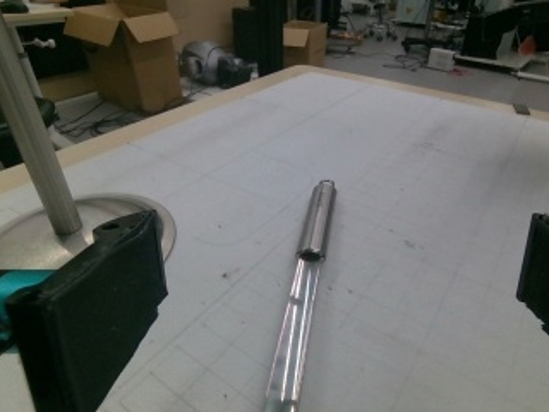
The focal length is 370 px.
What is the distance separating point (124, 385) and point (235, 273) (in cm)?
9.7

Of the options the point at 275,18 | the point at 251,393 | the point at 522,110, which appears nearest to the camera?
the point at 251,393

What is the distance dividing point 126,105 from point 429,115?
231.7 centimetres

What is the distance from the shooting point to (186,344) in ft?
0.735

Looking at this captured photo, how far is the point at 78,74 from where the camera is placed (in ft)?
8.590

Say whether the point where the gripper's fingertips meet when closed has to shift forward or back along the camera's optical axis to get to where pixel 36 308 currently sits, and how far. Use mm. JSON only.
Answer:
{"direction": "back", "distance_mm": 56}

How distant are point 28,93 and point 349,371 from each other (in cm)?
24.7

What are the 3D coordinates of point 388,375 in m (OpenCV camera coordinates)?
(0.064, 0.094, 0.203)

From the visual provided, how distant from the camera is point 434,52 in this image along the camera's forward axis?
3.445 m

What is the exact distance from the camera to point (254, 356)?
0.216 meters

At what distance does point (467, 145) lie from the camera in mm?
444

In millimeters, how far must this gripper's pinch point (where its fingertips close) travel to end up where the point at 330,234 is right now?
196

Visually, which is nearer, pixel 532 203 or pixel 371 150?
pixel 532 203

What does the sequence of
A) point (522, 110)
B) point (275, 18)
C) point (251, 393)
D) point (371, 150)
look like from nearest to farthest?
point (251, 393) < point (371, 150) < point (522, 110) < point (275, 18)

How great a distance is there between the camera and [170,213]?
335 millimetres

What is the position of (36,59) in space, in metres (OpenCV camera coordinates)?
(-1.457, -0.904, 2.401)

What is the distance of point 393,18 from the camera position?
4795 mm

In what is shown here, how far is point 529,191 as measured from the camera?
35.4 cm

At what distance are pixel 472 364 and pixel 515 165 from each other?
11.22 inches

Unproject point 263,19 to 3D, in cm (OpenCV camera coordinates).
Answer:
(-4.2, -73.7, 147.8)

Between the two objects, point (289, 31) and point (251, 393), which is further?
point (289, 31)

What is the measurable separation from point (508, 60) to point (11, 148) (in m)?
3.959

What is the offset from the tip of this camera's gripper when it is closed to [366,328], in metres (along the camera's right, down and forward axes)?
(0.039, 0.069, 0.116)

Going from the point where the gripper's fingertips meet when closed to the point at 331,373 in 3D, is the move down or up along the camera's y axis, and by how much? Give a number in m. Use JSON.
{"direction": "down", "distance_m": 0.086}

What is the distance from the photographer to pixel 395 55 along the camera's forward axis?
379.1 cm

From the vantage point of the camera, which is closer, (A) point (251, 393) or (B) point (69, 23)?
(A) point (251, 393)

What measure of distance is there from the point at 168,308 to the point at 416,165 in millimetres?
295
